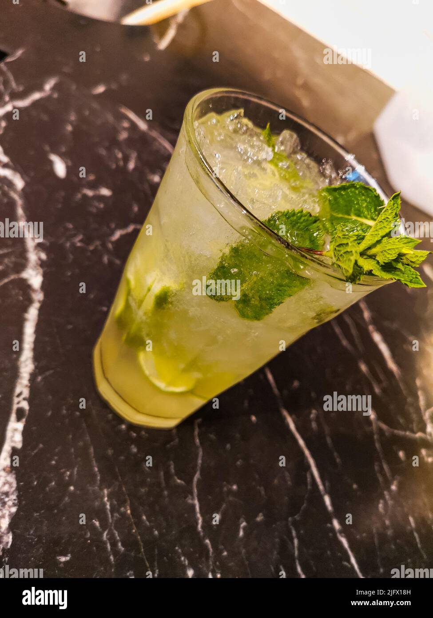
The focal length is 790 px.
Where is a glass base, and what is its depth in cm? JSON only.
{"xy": [121, 402], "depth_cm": 39.0}
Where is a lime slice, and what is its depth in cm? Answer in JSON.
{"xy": [167, 372], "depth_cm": 36.1}
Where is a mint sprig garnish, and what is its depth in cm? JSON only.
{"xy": [369, 235], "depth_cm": 29.5}
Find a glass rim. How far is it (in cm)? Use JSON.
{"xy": [244, 208], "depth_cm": 27.8}
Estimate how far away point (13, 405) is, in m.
0.372
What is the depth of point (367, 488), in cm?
42.5
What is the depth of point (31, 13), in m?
0.516
